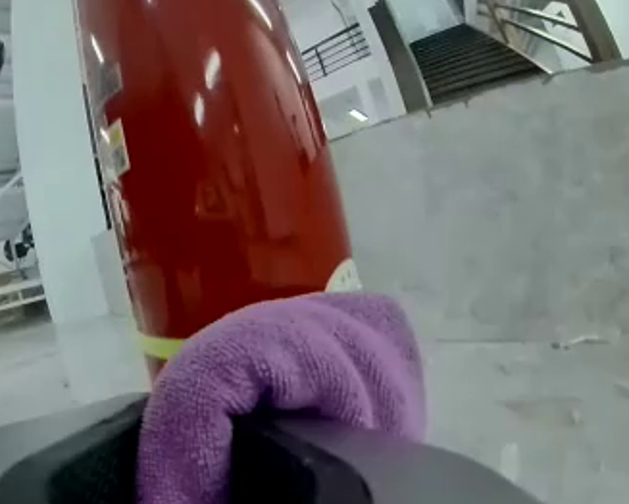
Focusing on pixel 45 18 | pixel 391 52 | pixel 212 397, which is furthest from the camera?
pixel 391 52

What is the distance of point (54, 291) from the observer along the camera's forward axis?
72.8 cm

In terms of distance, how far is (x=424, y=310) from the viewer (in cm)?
40.7

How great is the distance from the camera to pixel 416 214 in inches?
15.37

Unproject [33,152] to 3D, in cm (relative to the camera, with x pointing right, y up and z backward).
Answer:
(-97.8, 38.7, -68.7)

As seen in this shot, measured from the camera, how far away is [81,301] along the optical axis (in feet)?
2.567

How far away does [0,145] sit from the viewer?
0.898 m

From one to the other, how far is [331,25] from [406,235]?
7.601 metres

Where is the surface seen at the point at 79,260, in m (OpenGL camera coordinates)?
(-0.804, -0.033, -0.788)

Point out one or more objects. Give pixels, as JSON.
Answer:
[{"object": "cloth", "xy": [266, 378]}]

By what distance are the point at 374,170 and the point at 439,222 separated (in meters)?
0.104

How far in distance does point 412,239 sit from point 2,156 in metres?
2.094

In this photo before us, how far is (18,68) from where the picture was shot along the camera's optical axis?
2.024ft

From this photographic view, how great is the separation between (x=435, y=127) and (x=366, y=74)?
21.017ft

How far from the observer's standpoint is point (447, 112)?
34.7 centimetres

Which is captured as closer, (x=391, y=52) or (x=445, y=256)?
(x=445, y=256)

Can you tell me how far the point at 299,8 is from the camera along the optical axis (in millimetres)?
6046

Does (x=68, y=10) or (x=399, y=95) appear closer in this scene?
(x=68, y=10)
